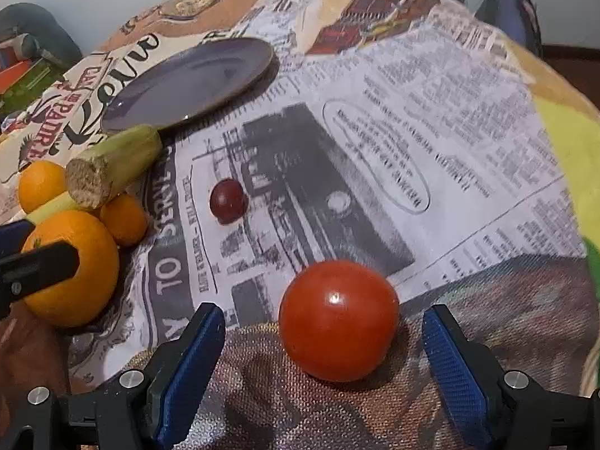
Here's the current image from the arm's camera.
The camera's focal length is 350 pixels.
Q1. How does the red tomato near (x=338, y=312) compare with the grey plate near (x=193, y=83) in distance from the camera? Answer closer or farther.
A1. Closer.

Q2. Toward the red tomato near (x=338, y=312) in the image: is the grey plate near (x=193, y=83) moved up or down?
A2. Down.

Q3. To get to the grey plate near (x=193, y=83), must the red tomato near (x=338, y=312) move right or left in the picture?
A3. Left.

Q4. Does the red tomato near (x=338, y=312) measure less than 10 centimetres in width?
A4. Yes.

